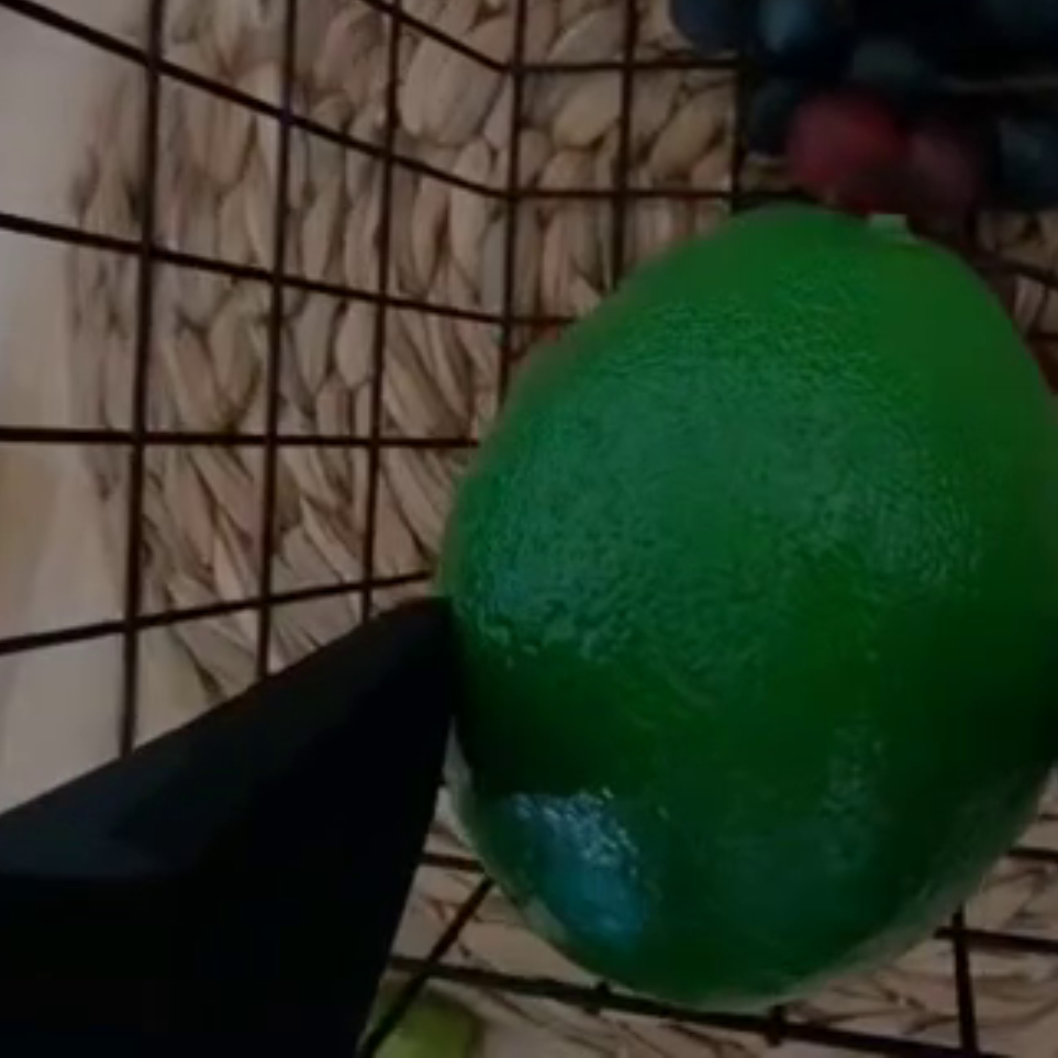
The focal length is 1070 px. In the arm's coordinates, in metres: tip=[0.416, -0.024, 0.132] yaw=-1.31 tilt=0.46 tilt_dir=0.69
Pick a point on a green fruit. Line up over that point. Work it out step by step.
Green fruit: pixel (759, 552)
Where the gripper would land: (774, 660)
Gap right in the picture: about 0.001 m
Gap up in the picture: about 0.011 m
Picture right, in the arm's axes = (cos(yaw), sin(yaw)) = (cos(-1.31), sin(-1.31)) = (0.258, -0.966)
Picture up, in the arm's axes = (-sin(yaw), cos(yaw)) = (0.966, 0.258)
Move = gap right * picture right + gap up * picture up = 0.001 * (0.258, -0.966) + 0.011 * (0.966, 0.258) = (0.011, 0.002) m
New position = tip + move = (0.416, -0.024) + (0.011, 0.002) = (0.427, -0.022) m
Distance to move = sqrt(0.011^2 + 0.002^2) = 0.011 m
Lined up before the move (within 0.02 m)? 0.011 < 0.02, so yes
